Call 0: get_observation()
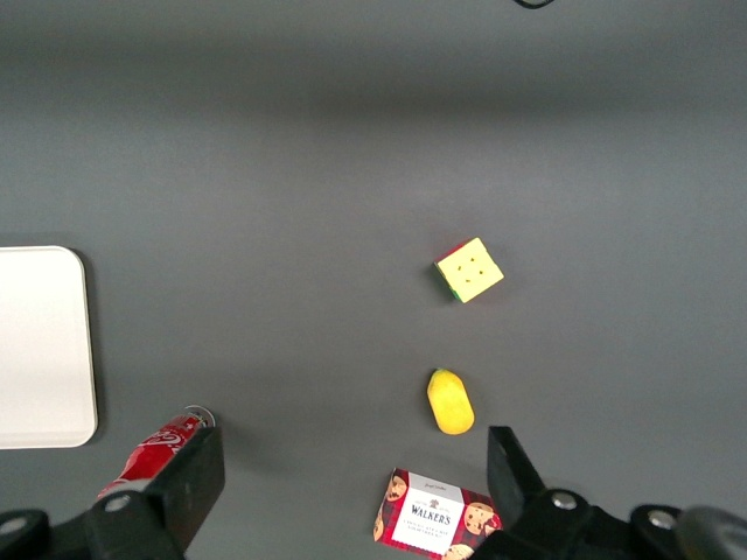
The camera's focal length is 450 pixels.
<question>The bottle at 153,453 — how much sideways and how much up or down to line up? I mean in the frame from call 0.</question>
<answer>Left by 23.4 cm / down by 17.2 cm.</answer>
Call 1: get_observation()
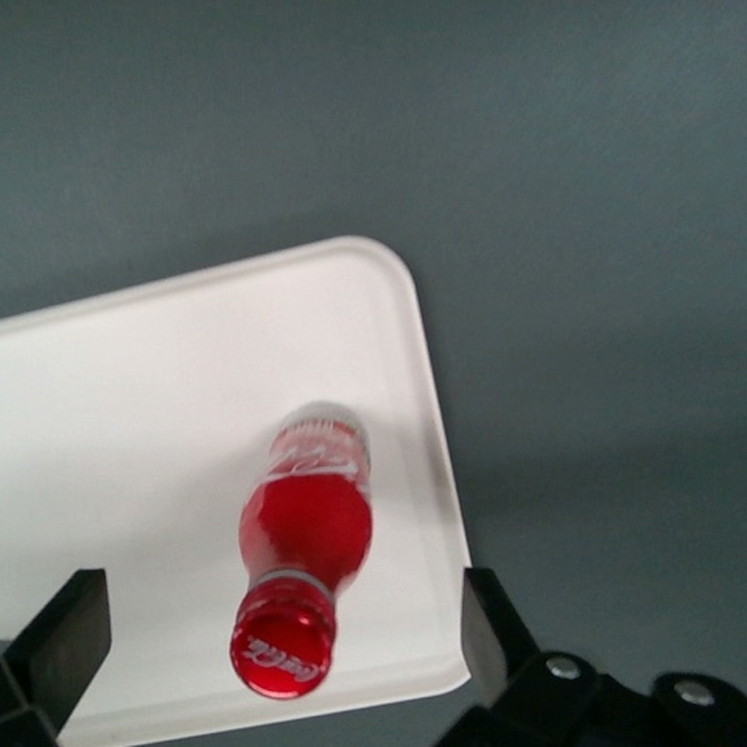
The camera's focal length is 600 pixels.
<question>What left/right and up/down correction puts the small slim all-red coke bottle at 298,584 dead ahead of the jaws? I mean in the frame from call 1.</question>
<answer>Right by 0.4 cm / down by 1.1 cm.</answer>
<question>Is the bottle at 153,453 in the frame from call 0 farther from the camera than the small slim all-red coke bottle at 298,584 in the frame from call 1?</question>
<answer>Yes.</answer>
